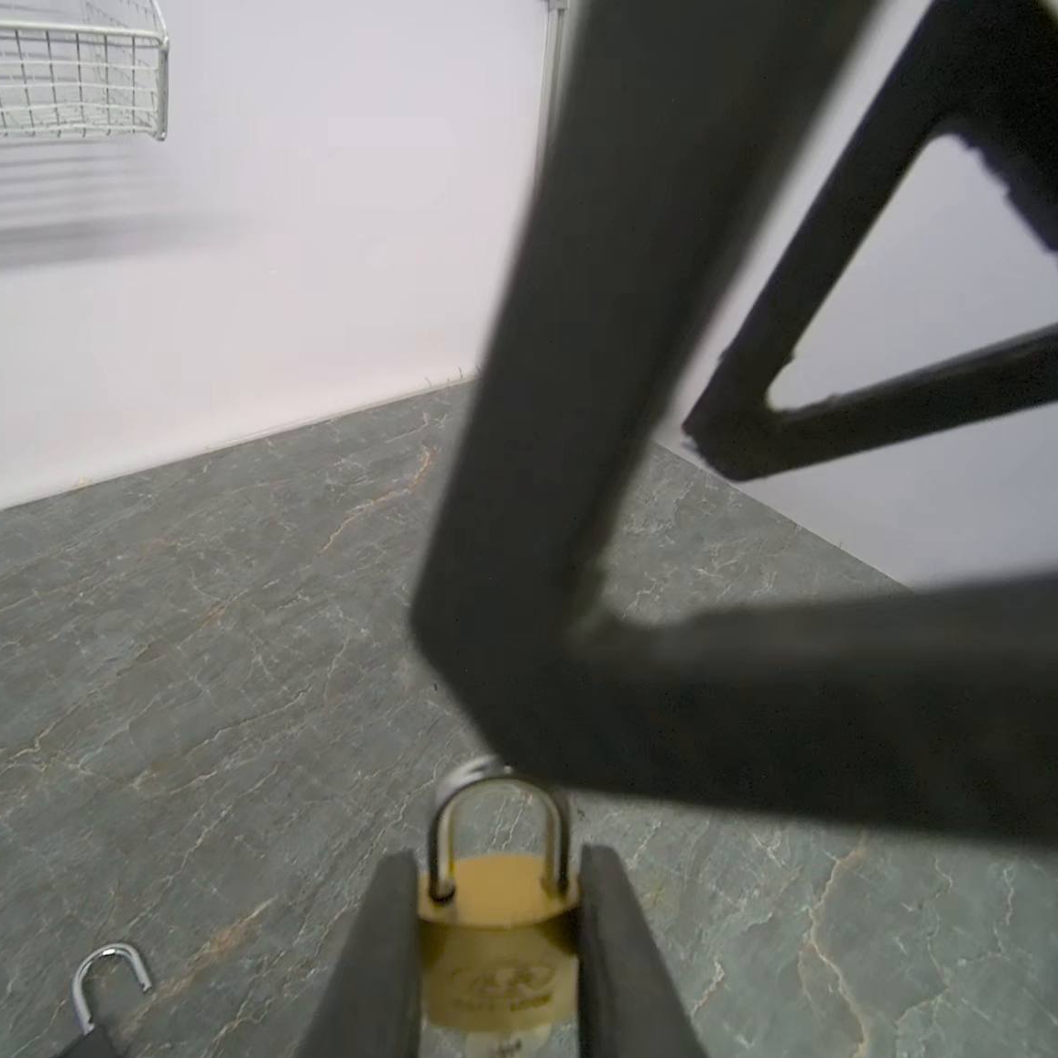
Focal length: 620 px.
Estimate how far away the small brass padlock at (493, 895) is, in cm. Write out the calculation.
Actual size ≈ 2.1 cm
Edges: (419, 895), (577, 895)
Size in the image = 577 - 419 = 158 px
Depth = focal length × actual size / size in the image = 620 × 2.1 / 158 = 8.2 cm
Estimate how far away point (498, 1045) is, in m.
0.078
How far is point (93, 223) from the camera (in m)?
0.494
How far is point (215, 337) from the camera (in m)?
0.586
